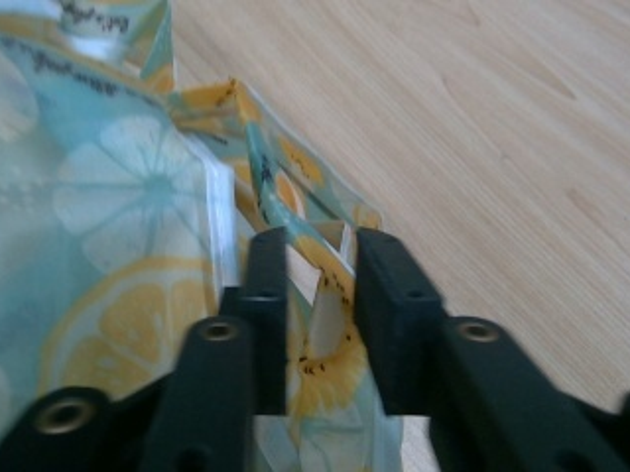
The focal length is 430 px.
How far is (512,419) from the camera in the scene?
53 mm

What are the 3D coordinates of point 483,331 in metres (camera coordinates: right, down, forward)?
(0.028, 0.016, 0.073)

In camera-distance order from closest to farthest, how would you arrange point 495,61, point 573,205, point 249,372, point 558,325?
point 249,372 → point 558,325 → point 573,205 → point 495,61

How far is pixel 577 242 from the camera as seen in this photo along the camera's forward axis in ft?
0.707

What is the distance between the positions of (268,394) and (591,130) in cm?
24.6

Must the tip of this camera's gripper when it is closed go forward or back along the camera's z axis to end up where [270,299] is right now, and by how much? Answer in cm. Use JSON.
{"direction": "back", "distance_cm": 3.8}

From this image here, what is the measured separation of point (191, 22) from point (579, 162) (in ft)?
0.755

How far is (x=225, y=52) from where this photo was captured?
0.242 m

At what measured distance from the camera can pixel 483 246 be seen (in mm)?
210

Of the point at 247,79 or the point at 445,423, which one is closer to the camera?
the point at 445,423

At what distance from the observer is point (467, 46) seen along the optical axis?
0.260 m

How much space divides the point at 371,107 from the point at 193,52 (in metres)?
0.106

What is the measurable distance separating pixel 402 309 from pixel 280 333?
22mm

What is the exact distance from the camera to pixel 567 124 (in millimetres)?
244

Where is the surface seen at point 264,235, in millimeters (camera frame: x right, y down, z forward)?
(-13, 0, 105)

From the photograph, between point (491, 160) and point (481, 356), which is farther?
point (491, 160)

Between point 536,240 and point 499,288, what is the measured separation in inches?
1.30

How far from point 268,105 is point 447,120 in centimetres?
9.7

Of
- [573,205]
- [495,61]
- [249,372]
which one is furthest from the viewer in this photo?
[495,61]

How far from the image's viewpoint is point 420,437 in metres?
0.174

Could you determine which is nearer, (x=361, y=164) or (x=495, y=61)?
(x=361, y=164)

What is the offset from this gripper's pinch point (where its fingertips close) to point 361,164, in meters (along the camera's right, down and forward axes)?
(0.022, -0.043, 0.108)

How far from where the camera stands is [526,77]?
255mm

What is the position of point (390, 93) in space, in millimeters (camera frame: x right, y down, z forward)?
(42, -79, 241)

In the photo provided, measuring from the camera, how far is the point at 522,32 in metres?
0.269

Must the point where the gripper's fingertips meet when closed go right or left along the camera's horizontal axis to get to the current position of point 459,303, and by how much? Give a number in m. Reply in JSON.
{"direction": "right", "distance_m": 0.064}

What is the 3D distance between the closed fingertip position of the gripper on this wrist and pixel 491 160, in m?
0.155
